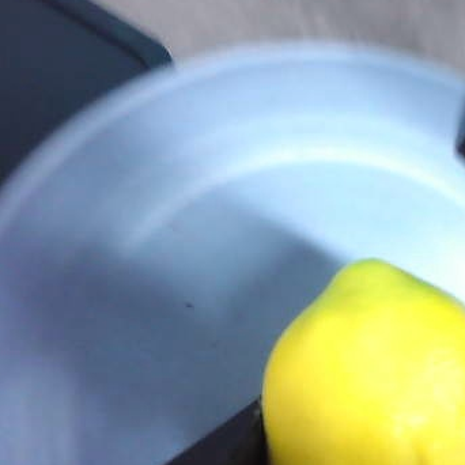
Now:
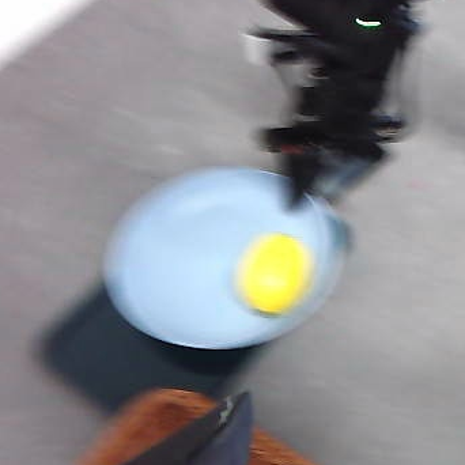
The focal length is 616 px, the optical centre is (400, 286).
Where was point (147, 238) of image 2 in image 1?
out of view
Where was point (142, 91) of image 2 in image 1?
out of view
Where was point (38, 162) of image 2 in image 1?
out of view
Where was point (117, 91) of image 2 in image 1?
out of view
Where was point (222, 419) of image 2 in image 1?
on the gripper
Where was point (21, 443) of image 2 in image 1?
out of view
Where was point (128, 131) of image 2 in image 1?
out of view
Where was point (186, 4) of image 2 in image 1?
out of view
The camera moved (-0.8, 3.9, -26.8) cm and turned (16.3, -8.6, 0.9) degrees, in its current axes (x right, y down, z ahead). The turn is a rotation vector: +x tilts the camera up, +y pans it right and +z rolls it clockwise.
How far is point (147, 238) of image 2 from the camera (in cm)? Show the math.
Match in image 1: out of view, so can't triangulate
Estimated depth ≈ 60.2 cm
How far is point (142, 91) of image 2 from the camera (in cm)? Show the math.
Match in image 1: out of view, so can't triangulate
Estimated depth ≈ 72.9 cm
